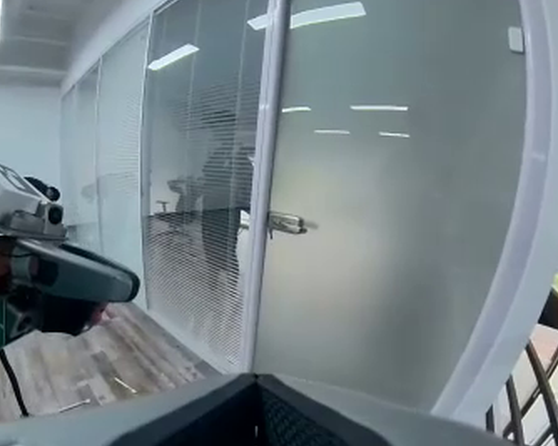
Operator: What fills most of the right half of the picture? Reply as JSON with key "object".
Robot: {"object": "frosted glass door"}
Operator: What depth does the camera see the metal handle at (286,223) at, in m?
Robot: Its depth is about 1.08 meters.
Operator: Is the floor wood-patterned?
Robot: Yes, the floor has a wood-plank pattern.
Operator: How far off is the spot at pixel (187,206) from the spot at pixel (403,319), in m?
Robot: Around 1.22 meters.
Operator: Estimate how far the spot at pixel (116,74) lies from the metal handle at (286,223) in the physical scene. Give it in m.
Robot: Roughly 2.12 meters.
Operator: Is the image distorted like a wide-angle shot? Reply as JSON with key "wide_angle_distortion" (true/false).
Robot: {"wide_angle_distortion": true}
